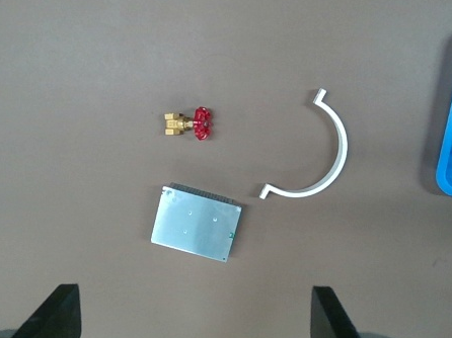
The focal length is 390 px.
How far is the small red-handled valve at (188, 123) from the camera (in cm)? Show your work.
Actual size ≈ 7.2 cm
Edges: (166, 123), (211, 123)
Size in the image = 211 − 166 = 45 px
Distance = focal length × actual size / size in the image = 390 × 7.2 / 45 = 62.4 cm
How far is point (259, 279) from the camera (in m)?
0.683
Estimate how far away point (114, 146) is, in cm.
66.0
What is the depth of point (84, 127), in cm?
65.7
